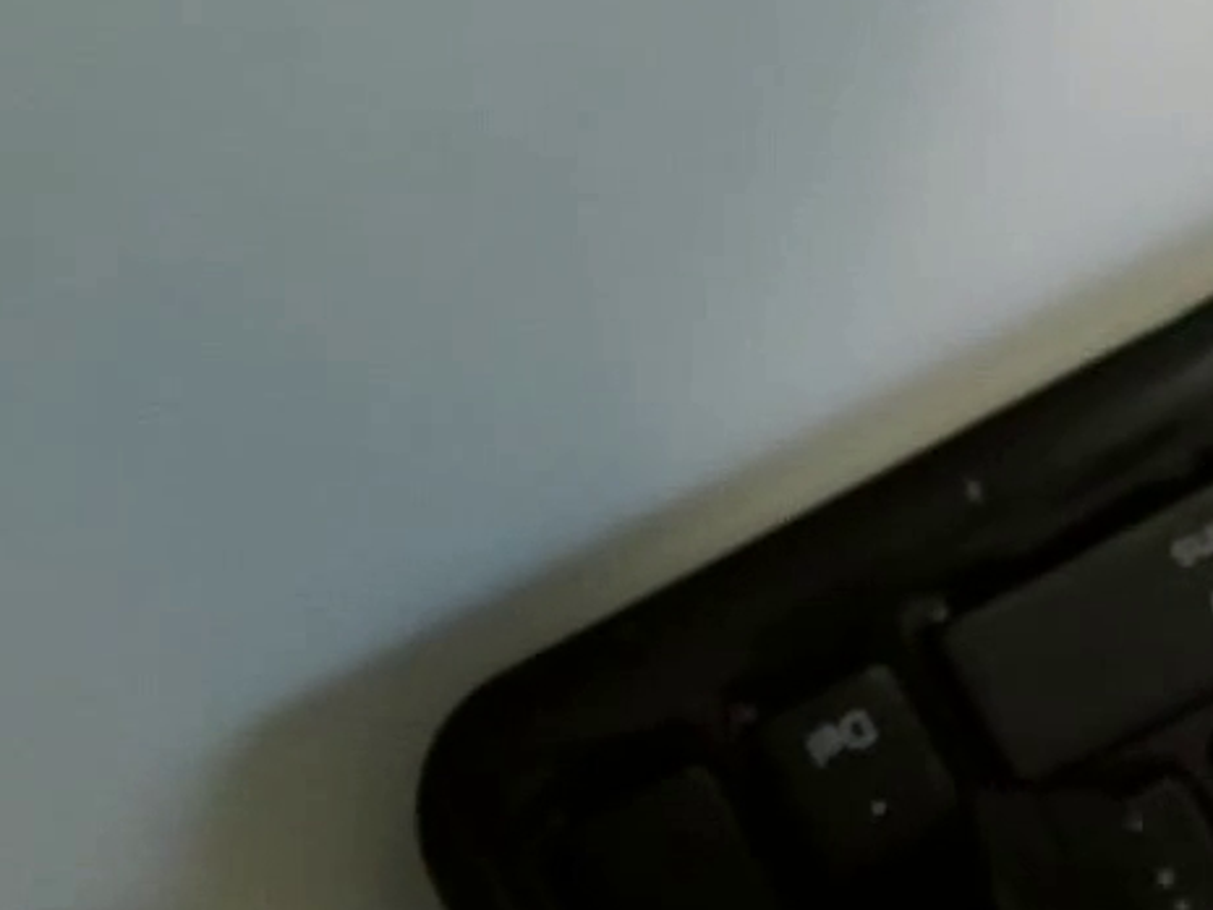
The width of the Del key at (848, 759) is 1.4 cm.
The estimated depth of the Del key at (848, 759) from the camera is 17.5 cm.
